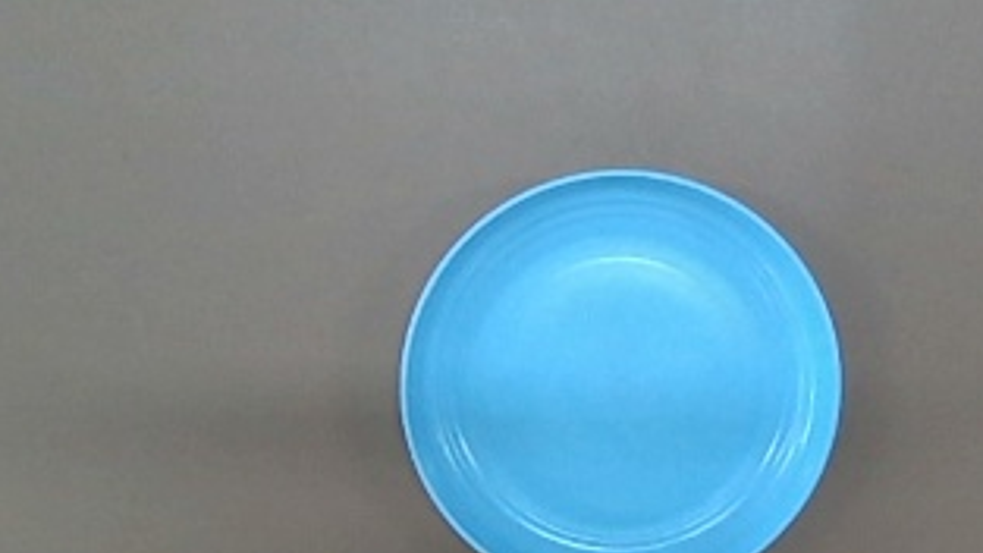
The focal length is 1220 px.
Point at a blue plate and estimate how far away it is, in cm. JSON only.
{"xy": [620, 366], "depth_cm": 56.0}
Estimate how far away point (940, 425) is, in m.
0.576
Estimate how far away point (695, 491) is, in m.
0.571
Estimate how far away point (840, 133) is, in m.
0.547
